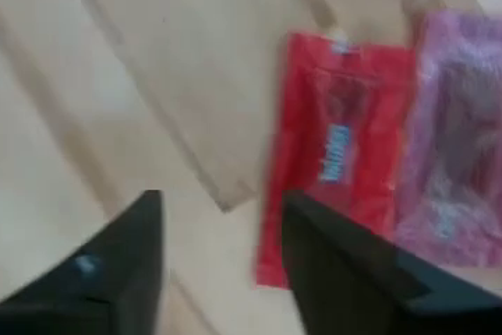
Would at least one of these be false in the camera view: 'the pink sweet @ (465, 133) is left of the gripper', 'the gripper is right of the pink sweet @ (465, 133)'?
yes
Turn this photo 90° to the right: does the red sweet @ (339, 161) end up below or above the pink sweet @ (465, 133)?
above
